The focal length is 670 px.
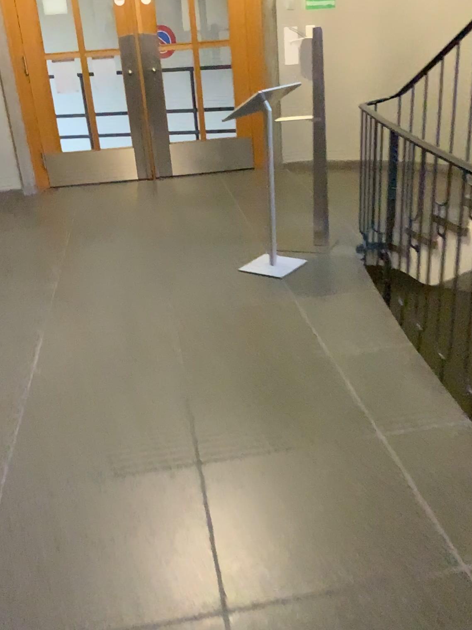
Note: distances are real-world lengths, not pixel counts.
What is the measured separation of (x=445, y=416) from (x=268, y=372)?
80 centimetres

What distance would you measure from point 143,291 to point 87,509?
192 cm

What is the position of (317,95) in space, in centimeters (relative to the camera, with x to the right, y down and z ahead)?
(50, -134, 408)

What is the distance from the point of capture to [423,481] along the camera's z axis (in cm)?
221

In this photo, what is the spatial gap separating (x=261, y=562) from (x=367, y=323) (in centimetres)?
168

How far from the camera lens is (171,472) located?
2364 mm

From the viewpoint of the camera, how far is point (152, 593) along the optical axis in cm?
186

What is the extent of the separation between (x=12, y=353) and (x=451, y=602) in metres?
2.37

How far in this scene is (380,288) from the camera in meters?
3.69

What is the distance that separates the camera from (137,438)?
2577mm

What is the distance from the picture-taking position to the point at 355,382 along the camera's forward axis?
9.31 feet

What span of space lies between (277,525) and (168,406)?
0.85 meters

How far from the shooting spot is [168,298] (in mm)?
3843

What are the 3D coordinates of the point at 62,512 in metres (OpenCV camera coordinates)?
(-0.57, 0.65, 2.20)

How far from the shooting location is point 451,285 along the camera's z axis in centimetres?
269

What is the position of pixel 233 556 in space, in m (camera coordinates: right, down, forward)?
(-0.01, 0.72, 1.97)

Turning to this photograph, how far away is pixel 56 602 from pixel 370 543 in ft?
3.01

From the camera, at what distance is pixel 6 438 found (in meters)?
2.65
